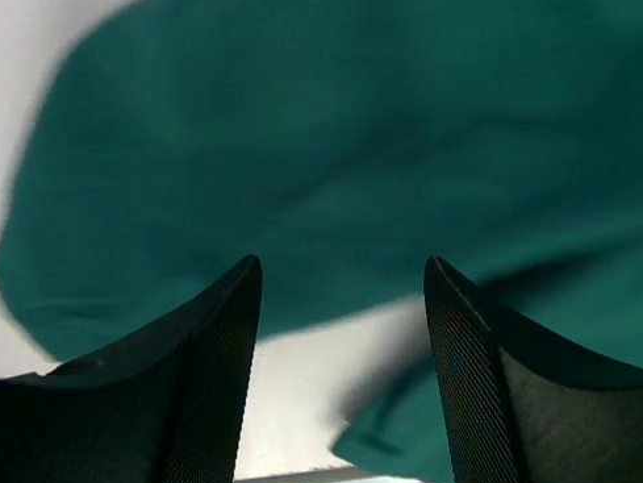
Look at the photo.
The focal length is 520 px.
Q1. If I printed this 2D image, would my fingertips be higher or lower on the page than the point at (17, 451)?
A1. The fingertips are higher in the 2D image.

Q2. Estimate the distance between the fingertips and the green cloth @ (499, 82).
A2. The gap is 4.9 inches.

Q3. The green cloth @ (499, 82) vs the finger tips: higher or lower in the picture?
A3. In the picture, the green cloth @ (499, 82) appears higher than the finger tips.

